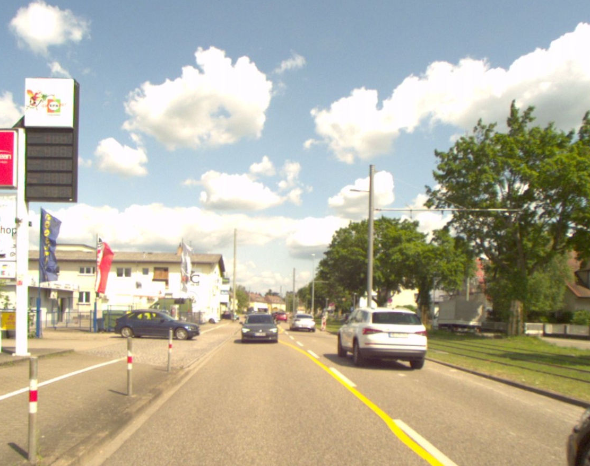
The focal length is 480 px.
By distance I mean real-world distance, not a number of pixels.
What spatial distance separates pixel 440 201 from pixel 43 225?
83.7 ft

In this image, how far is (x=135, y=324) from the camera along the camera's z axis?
74.4ft

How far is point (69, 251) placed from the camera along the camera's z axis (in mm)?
60944

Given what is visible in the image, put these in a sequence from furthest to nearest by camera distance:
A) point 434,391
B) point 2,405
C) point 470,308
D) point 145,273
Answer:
point 145,273, point 470,308, point 434,391, point 2,405

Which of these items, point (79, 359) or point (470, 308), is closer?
point (79, 359)

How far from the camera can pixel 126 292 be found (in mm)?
56524

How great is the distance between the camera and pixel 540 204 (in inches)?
1354

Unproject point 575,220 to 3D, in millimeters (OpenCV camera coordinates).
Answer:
(15437, -461, 28605)

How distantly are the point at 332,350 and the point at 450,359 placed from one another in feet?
15.0

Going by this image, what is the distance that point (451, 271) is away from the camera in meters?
42.7

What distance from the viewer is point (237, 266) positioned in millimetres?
63526

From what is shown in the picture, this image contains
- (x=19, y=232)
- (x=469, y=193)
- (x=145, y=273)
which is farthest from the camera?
(x=145, y=273)

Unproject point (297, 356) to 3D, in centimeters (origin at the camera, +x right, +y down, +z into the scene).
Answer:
(5, 426, 1613)

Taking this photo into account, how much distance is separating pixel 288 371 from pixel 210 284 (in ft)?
152

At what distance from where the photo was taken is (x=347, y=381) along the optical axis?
412 inches

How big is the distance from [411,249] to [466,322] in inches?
357

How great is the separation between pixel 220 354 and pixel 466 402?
1023 cm

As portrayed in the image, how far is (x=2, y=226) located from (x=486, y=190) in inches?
1140

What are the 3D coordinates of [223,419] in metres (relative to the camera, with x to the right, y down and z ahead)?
(-1.09, 2.82, 6.89)

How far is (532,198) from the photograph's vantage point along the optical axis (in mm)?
33872

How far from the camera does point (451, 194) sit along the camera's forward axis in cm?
3462

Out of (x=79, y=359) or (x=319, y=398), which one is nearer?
(x=319, y=398)

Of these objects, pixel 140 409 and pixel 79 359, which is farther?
pixel 79 359
